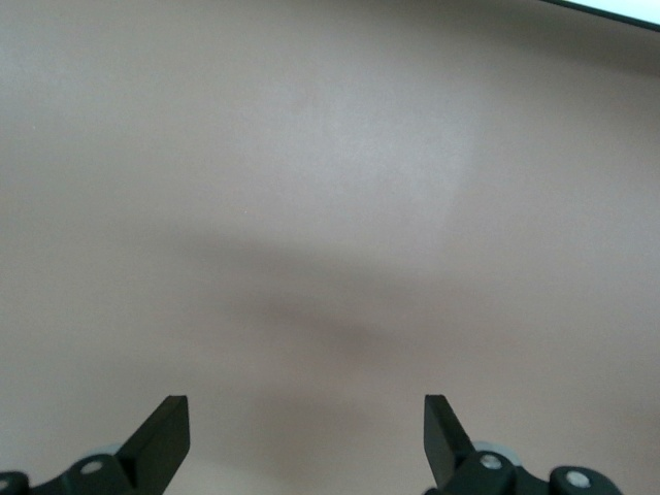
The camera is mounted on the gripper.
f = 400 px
Find the distance between the point at (310,414) and the camera. ~56.7 cm
dist the point at (452,91) to the point at (335,142)? ~15.4 cm
In this photo, does the point at (595,137) lie less than 36 cm from the point the shot was taken from? Yes or no? no
depth from camera for the point at (27,369) ~56.4 cm
Could you work out the distance between the point at (588,224) and the point at (310,414)? ~45.1 cm
What's the z-distance of the point at (335,142) from the camera? ~49.8 cm
Can you estimate how far the point at (27,369) is from the point at (470,232)? ~64.4 cm
Depth of the point at (452,91) from the viewer? ~48.3 cm
